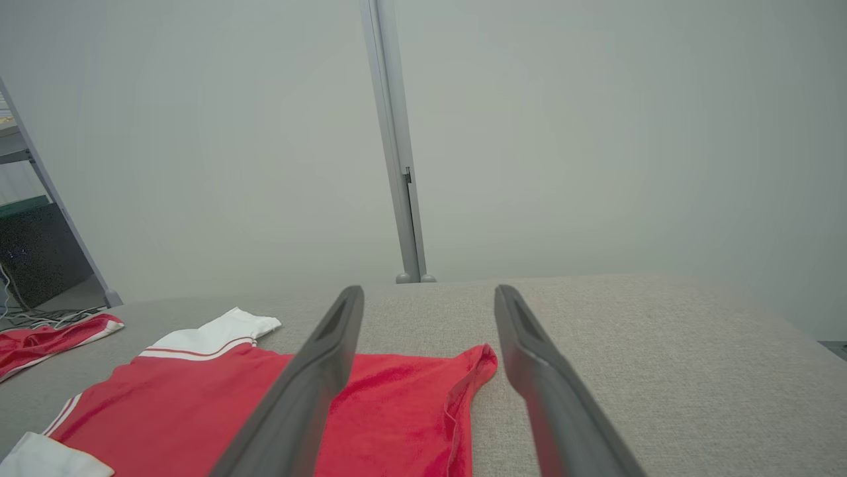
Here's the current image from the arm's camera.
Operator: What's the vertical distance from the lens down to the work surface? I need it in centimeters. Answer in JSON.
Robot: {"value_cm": 21.5}
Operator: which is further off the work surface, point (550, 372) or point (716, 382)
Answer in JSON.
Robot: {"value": "point (550, 372)"}
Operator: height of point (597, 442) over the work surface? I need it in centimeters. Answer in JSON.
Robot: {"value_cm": 16.2}
